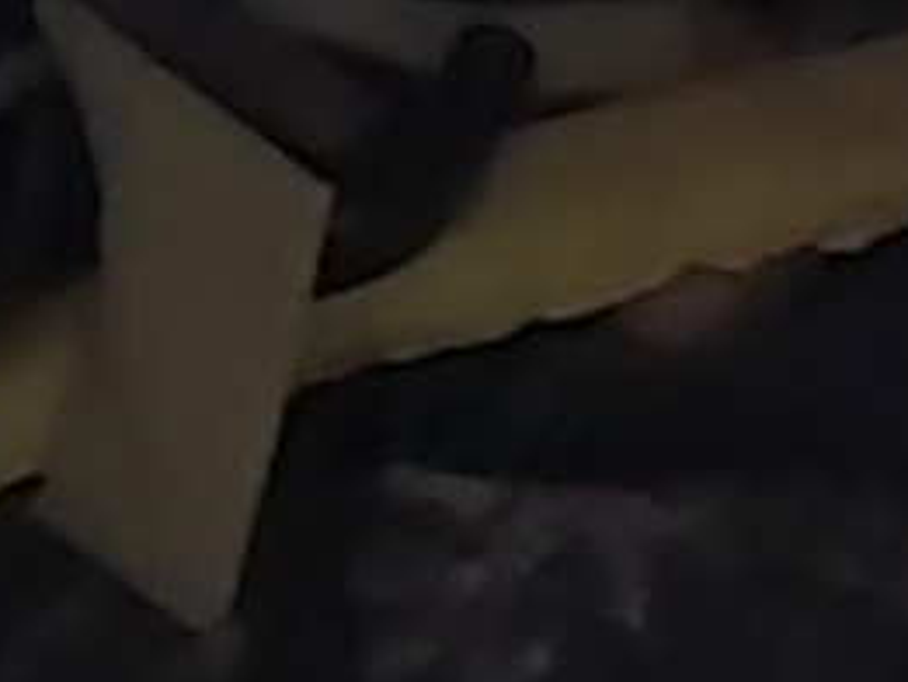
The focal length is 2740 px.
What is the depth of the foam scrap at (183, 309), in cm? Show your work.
Edge pixels: (183, 80), (187, 625)
Physical span ≈ 13.2 cm
Span in pixels = sqrt((187 - 183)^2 + (625 - 80)^2) = 545 px
Depth = focal length * physical span / span in pixels = 2740 * 13.2 / 545 = 66.4 cm
